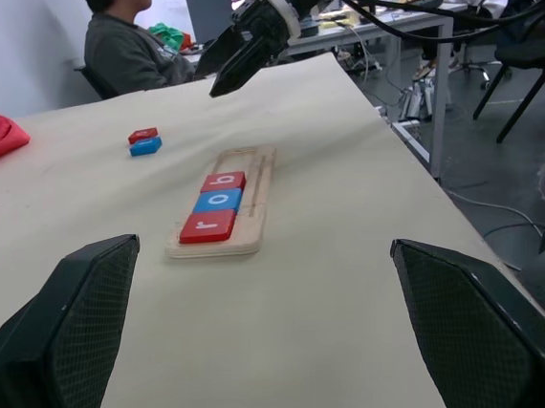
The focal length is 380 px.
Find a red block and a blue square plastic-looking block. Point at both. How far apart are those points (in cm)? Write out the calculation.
Red block: pixel (207, 226), depth ≈ 21.9 cm
Blue square plastic-looking block: pixel (225, 200), depth ≈ 24.6 cm
Difference across the image ≈ 2.0 cm
Depth difference = 24.6 − 21.9 = 2.7 cm
Total distance = √(difference across the image² + depth difference²) = √(2.0² + 2.7²) = 3.4 cm
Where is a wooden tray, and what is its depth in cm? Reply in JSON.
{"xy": [254, 160], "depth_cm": 30.3}
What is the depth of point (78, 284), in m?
0.07
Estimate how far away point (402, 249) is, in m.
0.10
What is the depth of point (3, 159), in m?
0.52
